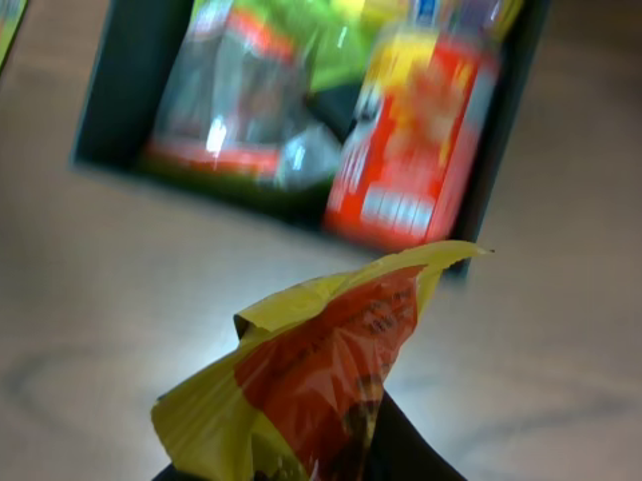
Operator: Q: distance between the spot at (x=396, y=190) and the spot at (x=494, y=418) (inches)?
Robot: Approx. 6.4in
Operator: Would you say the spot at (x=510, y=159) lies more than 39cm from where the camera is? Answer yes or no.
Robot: No
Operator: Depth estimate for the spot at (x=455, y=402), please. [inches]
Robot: Approx. 10.5in
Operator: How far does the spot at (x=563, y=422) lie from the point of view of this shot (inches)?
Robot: Approx. 10.3in
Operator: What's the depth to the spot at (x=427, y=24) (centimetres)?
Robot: Approx. 20.0cm
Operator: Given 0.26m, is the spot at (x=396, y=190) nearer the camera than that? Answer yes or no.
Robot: Yes
